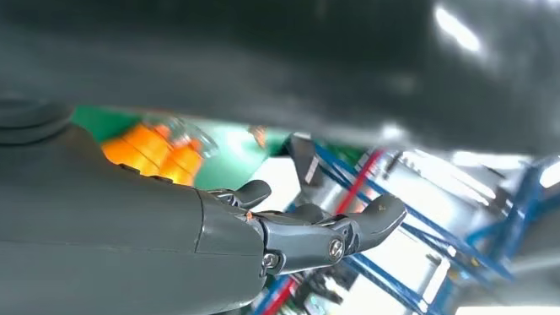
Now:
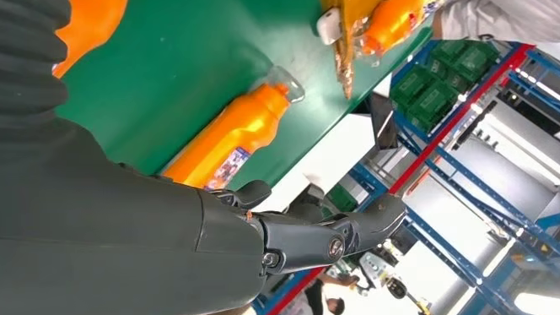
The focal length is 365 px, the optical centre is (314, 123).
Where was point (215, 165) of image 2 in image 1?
hidden
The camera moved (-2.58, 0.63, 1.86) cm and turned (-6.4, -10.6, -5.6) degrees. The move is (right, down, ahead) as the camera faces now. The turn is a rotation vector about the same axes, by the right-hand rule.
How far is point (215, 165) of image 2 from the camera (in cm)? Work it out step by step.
Match in image 1: hidden, so can't triangulate
Depth ~ 43.1 cm
